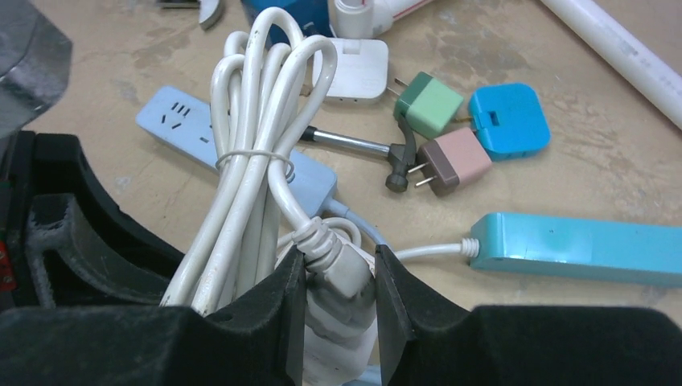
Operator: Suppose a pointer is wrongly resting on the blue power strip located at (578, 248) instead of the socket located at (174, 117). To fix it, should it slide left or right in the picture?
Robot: left
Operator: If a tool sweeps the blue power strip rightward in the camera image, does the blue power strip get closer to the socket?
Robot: no
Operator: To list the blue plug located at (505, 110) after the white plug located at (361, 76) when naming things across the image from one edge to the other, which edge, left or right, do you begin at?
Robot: left
